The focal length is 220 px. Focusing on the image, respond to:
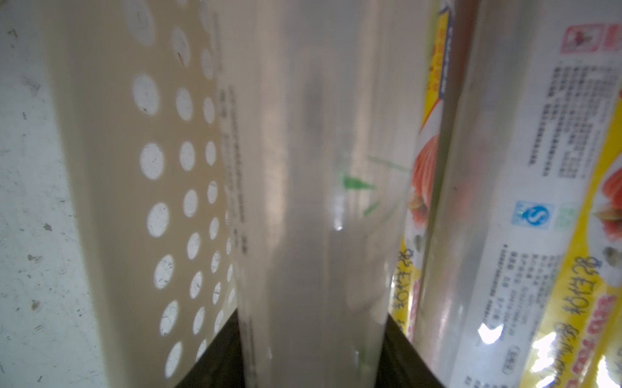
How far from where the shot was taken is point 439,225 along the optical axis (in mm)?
97

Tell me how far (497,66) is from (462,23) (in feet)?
0.063

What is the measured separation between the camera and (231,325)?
78 mm

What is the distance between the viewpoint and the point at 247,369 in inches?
2.88

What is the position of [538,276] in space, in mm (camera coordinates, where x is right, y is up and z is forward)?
(88, -30, 83)

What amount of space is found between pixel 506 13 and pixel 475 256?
0.266ft

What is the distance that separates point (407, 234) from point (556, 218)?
50 mm

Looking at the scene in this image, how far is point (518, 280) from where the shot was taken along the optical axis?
83 mm

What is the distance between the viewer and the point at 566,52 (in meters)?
0.067

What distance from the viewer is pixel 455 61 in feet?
0.268

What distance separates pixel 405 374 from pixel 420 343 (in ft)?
0.183

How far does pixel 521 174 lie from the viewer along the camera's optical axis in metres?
0.077

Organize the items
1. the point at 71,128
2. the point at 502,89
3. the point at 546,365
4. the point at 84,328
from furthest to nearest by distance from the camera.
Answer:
1. the point at 84,328
2. the point at 71,128
3. the point at 546,365
4. the point at 502,89

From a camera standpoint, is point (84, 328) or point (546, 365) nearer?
point (546, 365)

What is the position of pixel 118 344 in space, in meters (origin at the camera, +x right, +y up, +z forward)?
(-0.133, -0.098, 0.149)

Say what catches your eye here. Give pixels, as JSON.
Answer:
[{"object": "silvery roll", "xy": [313, 201]}, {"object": "basket wall", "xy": [110, 168]}]

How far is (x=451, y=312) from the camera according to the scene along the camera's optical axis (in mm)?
93

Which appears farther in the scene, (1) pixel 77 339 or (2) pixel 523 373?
(1) pixel 77 339
